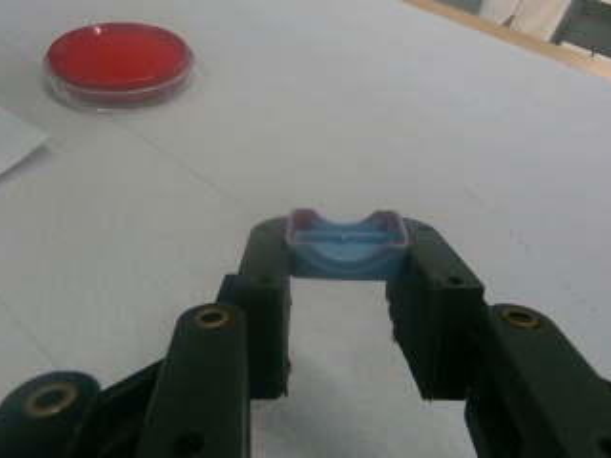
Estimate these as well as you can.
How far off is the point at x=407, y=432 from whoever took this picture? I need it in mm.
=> 127 mm.
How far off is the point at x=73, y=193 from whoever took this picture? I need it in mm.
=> 177 mm.
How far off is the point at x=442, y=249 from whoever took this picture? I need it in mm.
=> 78 mm.
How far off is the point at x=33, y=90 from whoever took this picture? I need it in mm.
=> 225 mm.
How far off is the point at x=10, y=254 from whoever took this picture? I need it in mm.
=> 153 mm.
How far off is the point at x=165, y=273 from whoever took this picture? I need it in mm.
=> 156 mm.
